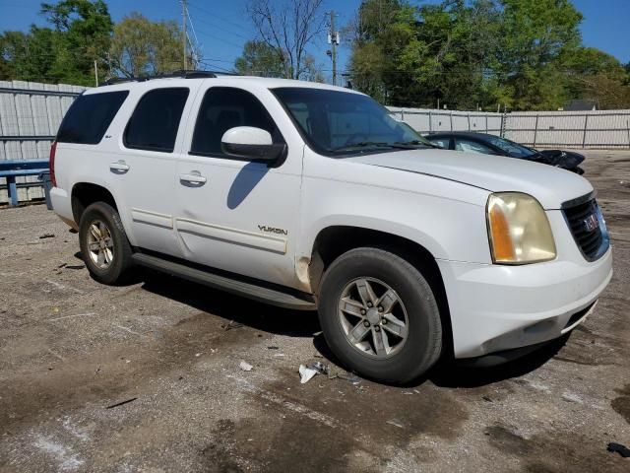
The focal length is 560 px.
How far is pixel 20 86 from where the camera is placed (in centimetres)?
1264

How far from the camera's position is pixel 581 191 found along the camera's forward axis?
11.4 feet

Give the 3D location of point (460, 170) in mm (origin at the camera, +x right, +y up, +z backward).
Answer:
(875, 394, -3350)

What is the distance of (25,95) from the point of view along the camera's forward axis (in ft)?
41.8

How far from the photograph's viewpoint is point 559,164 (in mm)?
11156

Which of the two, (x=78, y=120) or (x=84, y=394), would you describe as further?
(x=78, y=120)

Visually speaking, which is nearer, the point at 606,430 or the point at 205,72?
the point at 606,430

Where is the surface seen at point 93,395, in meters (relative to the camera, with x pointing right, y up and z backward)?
(-1.37, -0.98, -3.43)

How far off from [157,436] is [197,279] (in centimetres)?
165

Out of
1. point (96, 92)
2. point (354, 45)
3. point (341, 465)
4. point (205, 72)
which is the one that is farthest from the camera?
point (354, 45)

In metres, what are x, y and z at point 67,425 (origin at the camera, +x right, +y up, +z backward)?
(-1.38, -1.05, -3.09)

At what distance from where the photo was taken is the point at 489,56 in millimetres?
54844

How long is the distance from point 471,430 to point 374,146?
2034 millimetres

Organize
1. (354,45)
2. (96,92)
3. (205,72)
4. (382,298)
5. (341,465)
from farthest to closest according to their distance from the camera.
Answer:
(354,45) → (96,92) → (205,72) → (382,298) → (341,465)

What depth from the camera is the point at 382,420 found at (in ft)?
10.2

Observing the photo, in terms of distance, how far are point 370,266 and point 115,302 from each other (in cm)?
291

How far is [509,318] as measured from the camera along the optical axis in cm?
297

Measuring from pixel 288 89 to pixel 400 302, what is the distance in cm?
192

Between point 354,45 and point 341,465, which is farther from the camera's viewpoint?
point 354,45

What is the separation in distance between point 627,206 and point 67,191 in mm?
10480

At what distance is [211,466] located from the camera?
8.91 ft

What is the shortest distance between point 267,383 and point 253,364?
32 cm

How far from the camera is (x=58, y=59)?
6862 centimetres
